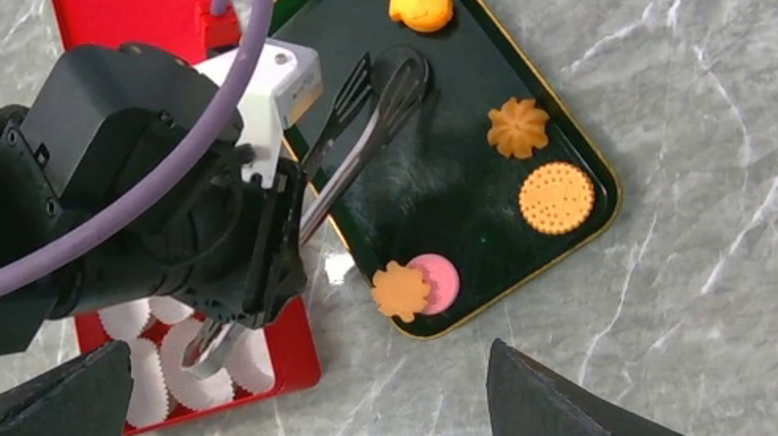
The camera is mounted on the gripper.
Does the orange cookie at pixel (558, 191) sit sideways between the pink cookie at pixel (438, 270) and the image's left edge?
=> No
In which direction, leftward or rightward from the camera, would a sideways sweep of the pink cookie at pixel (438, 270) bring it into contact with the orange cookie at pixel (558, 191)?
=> Rightward
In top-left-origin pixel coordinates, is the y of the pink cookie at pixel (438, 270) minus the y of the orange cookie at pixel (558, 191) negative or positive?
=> Positive
